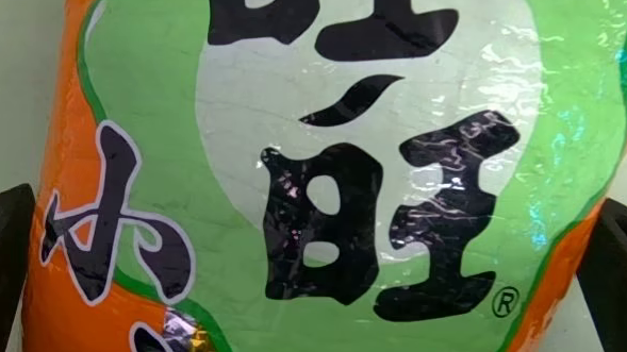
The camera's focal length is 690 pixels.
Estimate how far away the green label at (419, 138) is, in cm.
8.3
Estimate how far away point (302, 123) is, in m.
0.08
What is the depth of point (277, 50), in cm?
7.9
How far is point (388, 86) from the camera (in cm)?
7.6
